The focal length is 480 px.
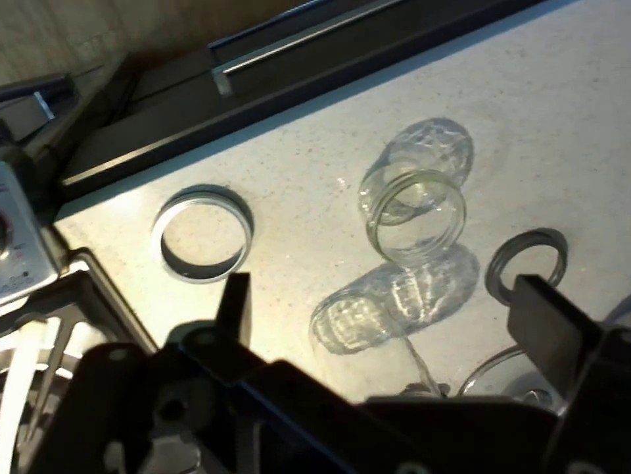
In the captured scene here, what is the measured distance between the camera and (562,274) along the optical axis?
54.5 cm

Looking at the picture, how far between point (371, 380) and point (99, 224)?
1.133ft

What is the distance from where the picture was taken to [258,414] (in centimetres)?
8.9

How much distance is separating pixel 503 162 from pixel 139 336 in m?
0.38

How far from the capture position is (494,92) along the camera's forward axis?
434mm

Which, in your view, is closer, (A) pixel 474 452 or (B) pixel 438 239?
(A) pixel 474 452

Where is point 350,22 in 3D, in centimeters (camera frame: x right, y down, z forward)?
(3.2, -19.8, 44.7)

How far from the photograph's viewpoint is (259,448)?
0.10m

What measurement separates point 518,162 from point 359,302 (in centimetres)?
20.5

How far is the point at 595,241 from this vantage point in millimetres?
552

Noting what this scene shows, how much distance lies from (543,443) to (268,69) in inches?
16.40

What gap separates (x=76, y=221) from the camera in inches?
15.27

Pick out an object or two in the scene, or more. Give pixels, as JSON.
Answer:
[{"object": "dark ring", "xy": [495, 267]}, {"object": "light ring", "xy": [158, 239]}]

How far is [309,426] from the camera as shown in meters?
0.08

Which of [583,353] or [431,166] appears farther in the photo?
[431,166]

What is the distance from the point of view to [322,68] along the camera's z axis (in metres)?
0.43

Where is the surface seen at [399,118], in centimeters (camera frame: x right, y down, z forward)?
(7.2, -10.3, 42.2)

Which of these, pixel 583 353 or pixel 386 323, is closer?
pixel 583 353
